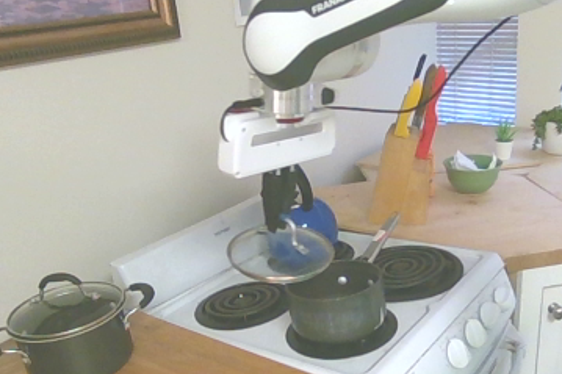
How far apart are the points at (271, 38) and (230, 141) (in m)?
0.166
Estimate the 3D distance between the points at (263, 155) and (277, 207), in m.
0.090
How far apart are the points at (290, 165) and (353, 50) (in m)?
0.213
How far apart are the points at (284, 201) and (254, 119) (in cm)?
14.1
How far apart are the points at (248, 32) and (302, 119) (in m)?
0.204
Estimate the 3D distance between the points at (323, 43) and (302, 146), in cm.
25.4
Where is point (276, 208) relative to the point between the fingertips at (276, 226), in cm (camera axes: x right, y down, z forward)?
0.2, -2.3, -2.7
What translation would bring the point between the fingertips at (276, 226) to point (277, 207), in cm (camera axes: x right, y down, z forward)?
0.5, -2.6, -2.5
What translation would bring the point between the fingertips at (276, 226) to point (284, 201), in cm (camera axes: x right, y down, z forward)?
1.3, -3.5, -1.9
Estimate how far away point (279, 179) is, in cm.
87.8
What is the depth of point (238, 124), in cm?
78.3
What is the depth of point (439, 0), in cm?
58.5
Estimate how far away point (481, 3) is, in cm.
59.4
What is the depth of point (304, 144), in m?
0.886
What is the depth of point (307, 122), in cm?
88.1
